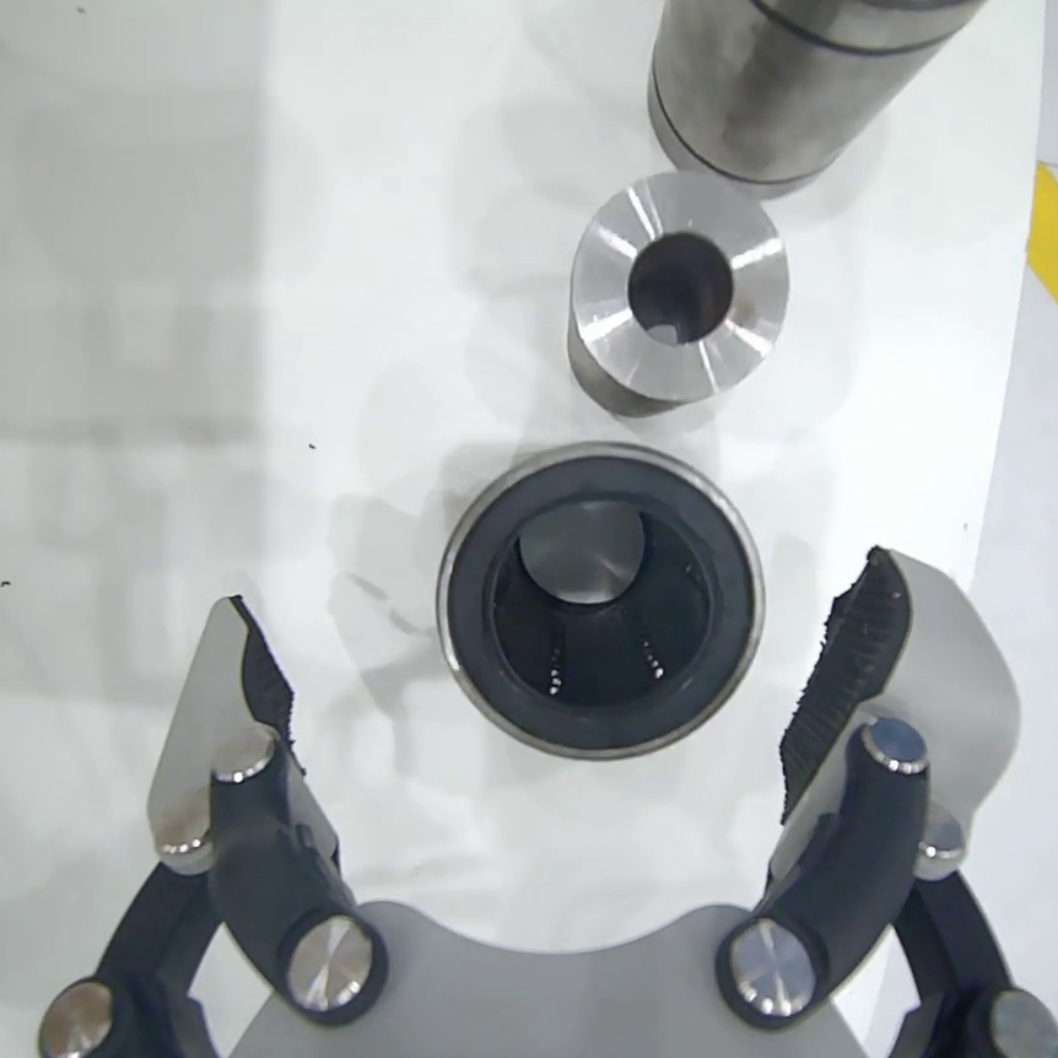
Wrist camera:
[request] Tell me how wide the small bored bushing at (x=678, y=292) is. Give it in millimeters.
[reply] It measures about 38mm.
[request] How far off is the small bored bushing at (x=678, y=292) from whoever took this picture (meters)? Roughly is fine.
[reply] It's about 0.11m away.
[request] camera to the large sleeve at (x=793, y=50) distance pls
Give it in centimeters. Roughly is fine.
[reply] Its depth is about 9cm.
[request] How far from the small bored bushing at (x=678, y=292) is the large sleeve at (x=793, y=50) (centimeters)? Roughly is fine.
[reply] My estimate is 4cm.
